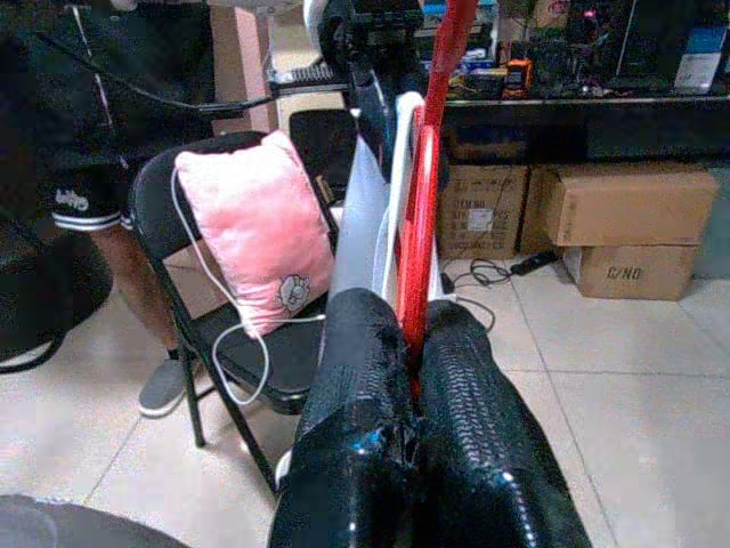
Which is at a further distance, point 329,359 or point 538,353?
point 538,353

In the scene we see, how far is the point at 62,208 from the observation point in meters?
1.017

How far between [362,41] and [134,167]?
0.894m

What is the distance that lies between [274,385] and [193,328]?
0.677 ft

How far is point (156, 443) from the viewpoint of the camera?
112.3cm

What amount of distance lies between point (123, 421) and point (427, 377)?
1341 millimetres

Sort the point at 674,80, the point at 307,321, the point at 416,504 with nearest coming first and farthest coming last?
1. the point at 416,504
2. the point at 307,321
3. the point at 674,80

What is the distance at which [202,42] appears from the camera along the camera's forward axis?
984mm

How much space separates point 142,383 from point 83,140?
0.703 meters

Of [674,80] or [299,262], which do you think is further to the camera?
[674,80]

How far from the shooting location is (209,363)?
2.763 feet

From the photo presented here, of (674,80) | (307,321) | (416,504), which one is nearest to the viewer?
(416,504)

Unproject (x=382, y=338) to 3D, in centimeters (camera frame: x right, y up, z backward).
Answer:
(0.2, -1.1, -7.2)

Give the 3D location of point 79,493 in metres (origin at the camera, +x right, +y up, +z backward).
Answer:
(-0.636, -0.492, -1.013)

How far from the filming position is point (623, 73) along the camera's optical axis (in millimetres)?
1287

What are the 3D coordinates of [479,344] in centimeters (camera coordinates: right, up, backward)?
(1.9, -1.2, -7.8)

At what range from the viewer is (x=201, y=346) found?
85.1cm

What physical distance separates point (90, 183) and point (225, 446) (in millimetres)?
679

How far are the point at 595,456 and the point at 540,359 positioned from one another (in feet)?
1.067

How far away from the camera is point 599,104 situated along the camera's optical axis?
4.355ft

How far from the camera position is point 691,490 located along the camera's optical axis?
0.943 metres

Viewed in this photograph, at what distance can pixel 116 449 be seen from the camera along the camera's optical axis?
1.114 metres
